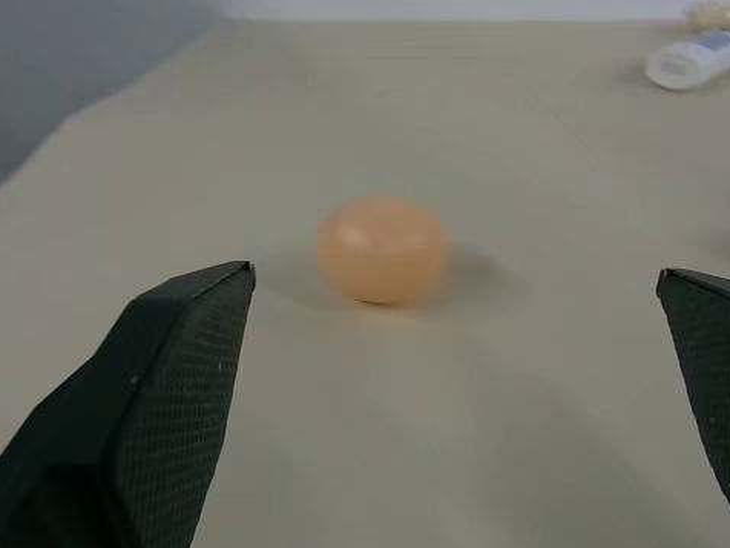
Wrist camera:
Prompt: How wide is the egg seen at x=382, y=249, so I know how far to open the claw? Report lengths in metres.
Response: About 0.049 m.

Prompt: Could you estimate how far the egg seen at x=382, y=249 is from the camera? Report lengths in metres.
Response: Approximately 0.222 m.

